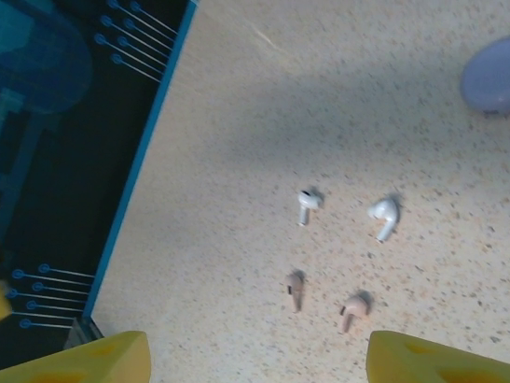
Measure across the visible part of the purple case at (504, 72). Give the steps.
Physical span ≈ 5.0 cm
Endpoints: (504, 37), (504, 114)
Span in pixels = 114 − 37 = 77 px
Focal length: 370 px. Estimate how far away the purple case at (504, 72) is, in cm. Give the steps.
Distance from the camera = focal length × physical span ÷ span in pixels = 370 × 5.0 ÷ 77 = 24.0 cm
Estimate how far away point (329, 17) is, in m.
0.397
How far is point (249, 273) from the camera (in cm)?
38.1
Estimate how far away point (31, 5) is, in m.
0.616
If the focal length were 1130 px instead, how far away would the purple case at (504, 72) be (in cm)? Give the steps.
Distance from the camera = focal length × physical span ÷ span in pixels = 1130 × 5.0 ÷ 77 = 73.4 cm
